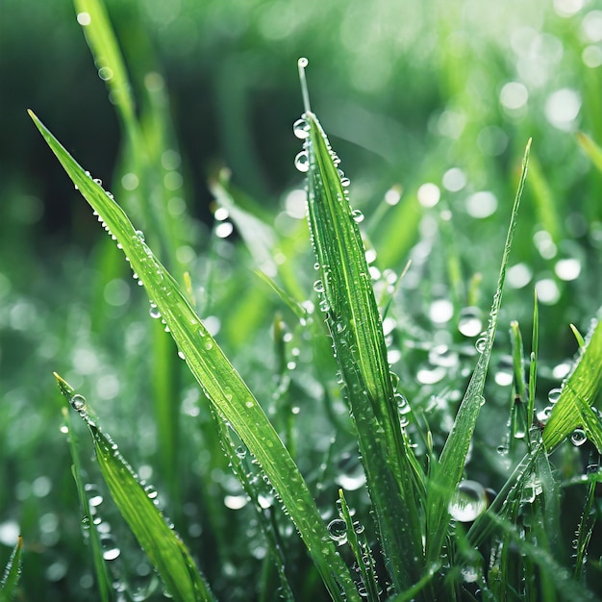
How far does the blade of grass with dew seen at (361, 355) sit from the small water bead seen at (468, 501)? No need to be exact. Write numbers in words.
Answer:
Two centimetres.
how far is it the spot at pixel (375, 475) to the spot at pixel (364, 356)
No need to be exact. Write numbers in words.
Answer:
One centimetre.
Camera-to-small water bead seen at (468, 501) range? No need to be exact. Write numbers in words.
Answer:
Ten centimetres.
What's the camera's distance to the blade of grass with dew seen at (361, 355)? No need to be exact. Write numbers in words.
Answer:
Ten centimetres.
